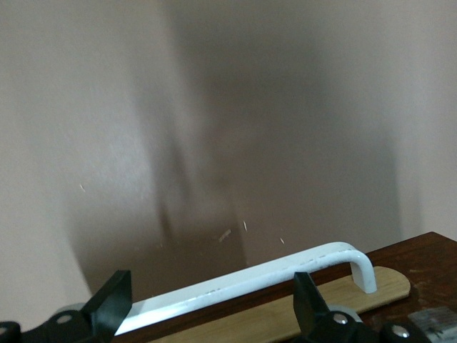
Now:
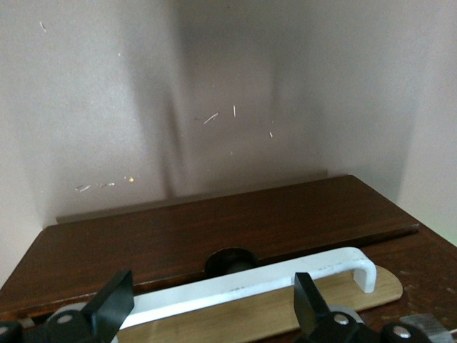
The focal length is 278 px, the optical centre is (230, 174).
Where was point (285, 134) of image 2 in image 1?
[295, 238]
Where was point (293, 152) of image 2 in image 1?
hidden
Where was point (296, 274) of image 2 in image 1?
on the gripper
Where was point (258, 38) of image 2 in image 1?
[258, 163]
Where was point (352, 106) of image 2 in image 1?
[355, 203]
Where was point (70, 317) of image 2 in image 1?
on the gripper
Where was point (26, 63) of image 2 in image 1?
[68, 215]
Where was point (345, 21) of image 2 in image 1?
[333, 136]
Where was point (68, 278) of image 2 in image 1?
out of view
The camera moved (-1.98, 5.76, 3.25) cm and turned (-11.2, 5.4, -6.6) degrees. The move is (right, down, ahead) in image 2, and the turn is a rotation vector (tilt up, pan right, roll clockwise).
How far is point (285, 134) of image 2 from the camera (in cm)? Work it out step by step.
In image 1: (295, 238)
Lens distortion: small
Without the rotation = (295, 238) rotated by (11.2, -5.4, 6.6) degrees = (262, 187)
Parallax in y = 187 - 134 = 53 px
Pixels from centre = 187 - 174 = 13 px
Depth = (focal length * move down - pixels from centre * move ahead) / parallax = (278 * 5.76 - 13 * 3.25) / 53 = (1601.28 - 42.25) / 53 = 1559.03 / 53 = 29.4 cm
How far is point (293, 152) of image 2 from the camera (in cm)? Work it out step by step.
In image 1: hidden, so can't triangulate
Estimated depth ≈ 30.4 cm
